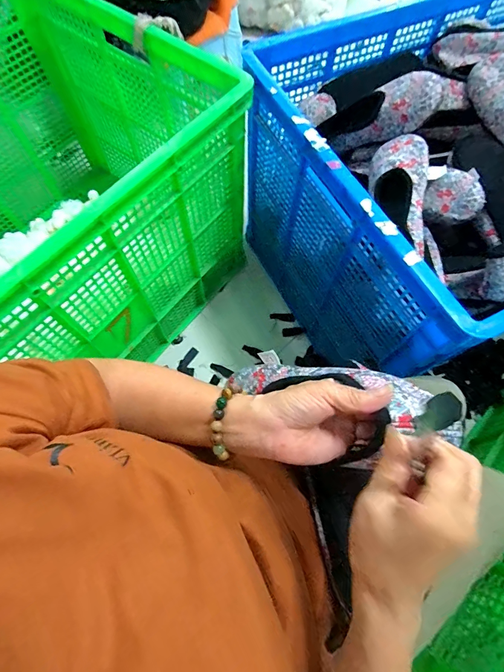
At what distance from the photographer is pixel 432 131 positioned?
70.5cm

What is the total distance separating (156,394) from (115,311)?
1.354 ft

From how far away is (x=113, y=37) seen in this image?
75.5cm

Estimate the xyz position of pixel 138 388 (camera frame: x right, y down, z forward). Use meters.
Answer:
(-0.108, 0.050, 0.334)

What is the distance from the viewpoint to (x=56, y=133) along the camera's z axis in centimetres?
107.9

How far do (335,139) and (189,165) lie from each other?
1.034ft

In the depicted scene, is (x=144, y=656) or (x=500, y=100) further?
(x=500, y=100)

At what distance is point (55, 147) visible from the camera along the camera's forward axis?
43.81 inches

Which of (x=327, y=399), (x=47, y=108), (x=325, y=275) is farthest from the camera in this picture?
(x=47, y=108)

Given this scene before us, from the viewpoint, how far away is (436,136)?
2.323 feet

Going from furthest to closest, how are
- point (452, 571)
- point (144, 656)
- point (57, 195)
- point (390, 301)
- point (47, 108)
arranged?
point (57, 195) → point (47, 108) → point (390, 301) → point (452, 571) → point (144, 656)

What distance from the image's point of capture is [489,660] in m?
0.439

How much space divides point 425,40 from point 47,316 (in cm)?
106.1

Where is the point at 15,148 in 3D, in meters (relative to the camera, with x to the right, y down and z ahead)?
(-0.648, -0.514, 0.959)

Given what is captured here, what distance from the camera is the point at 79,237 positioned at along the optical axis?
0.499 m

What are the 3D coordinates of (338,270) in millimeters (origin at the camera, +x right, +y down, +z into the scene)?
(172, -130, 697)

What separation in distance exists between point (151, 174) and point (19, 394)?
42.4 centimetres

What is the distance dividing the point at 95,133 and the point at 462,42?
3.339ft

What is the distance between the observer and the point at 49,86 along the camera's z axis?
94.2 centimetres

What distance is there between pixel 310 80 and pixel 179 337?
2.282 feet

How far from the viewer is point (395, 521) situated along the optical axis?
217 mm

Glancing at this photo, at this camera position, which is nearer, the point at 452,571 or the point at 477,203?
the point at 452,571

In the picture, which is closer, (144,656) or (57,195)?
(144,656)
